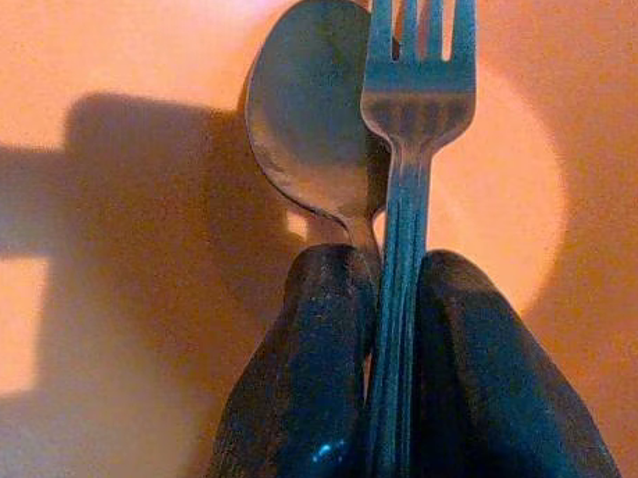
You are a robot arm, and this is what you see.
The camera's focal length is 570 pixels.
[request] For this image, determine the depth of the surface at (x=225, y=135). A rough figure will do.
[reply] About 132 millimeters.
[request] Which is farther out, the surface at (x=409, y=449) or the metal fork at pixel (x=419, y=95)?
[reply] The metal fork at pixel (x=419, y=95).
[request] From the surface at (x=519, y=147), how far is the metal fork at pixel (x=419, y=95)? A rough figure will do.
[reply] About 42 millimeters.
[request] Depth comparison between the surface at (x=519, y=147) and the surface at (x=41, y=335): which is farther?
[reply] The surface at (x=519, y=147).
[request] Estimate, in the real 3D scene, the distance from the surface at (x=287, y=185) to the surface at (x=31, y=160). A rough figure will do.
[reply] About 50 millimeters.
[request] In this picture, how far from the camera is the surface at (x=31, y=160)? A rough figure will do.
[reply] About 109 millimeters.
